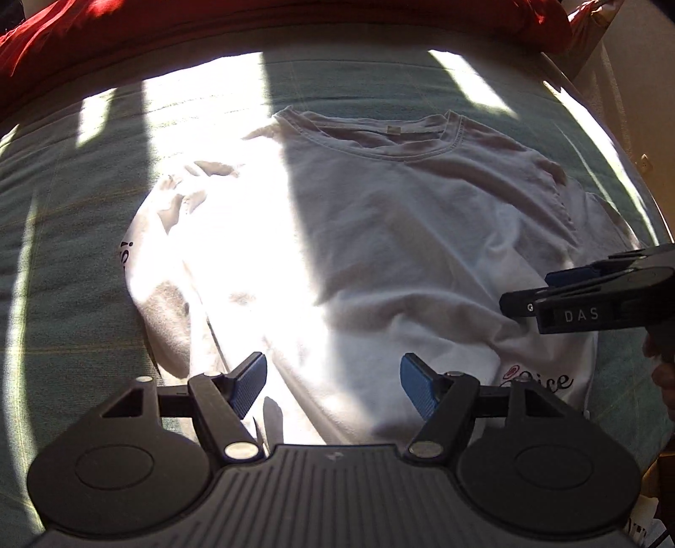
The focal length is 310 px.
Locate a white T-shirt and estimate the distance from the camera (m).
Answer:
(401, 235), 0.248 m

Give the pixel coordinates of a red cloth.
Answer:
[210,25]

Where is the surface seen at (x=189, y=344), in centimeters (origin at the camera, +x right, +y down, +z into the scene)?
(-9.5, 4.0, 19.0)

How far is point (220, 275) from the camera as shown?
220 millimetres

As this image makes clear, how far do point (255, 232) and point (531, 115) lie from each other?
462mm

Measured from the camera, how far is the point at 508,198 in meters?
0.28

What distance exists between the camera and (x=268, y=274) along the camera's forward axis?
0.23 meters

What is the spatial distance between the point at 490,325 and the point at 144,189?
32.5 centimetres

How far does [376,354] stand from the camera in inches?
8.23

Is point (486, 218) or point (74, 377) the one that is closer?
point (74, 377)

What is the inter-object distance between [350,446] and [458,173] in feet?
0.96

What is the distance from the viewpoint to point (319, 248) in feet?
0.78

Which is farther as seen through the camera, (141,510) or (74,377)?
(74,377)

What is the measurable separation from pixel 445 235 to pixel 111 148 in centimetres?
36.9

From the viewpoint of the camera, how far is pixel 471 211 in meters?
0.27

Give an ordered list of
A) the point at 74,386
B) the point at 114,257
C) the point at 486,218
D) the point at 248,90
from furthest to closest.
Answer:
the point at 248,90 → the point at 486,218 → the point at 114,257 → the point at 74,386

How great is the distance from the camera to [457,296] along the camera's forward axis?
228mm

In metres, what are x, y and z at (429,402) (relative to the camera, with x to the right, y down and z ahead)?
(0.033, 0.041, 0.099)

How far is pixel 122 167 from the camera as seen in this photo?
0.847 ft

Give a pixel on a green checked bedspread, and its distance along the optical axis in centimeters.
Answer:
(63, 261), 21.1 centimeters
